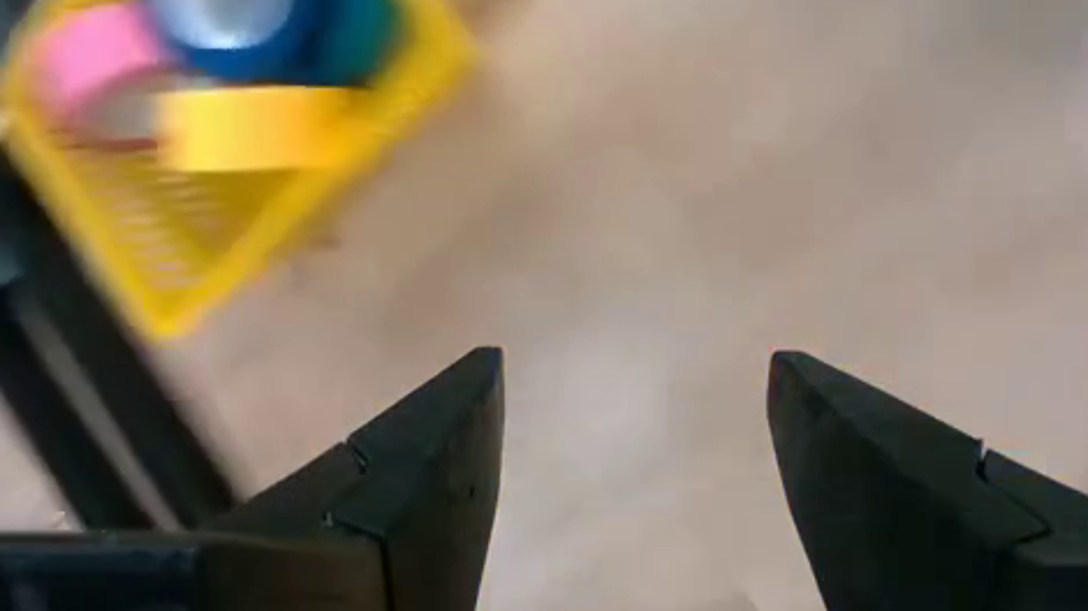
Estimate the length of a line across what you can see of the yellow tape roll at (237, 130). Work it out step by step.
Real size ≈ 2.1 cm
Edge pixels: (258, 86), (258, 170)
Size in the image = 170 − 86 = 84 px
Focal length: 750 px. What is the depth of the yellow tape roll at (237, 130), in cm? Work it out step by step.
Depth = focal length × real size / size in the image = 750 × 2.1 / 84 = 18.8 cm
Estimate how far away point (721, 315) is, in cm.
24.4
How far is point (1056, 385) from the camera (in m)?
0.214
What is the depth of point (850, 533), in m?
0.082
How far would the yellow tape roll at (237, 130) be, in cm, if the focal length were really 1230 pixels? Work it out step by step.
Depth = focal length × real size / size in the image = 1230 × 2.1 / 84 = 30.8 cm
